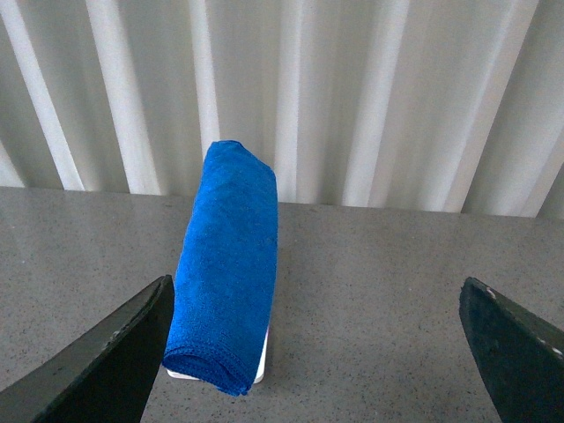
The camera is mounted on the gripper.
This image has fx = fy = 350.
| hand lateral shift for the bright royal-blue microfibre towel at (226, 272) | Left 57 millimeters. |
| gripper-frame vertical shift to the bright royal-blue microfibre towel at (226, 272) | Down 125 millimeters. |
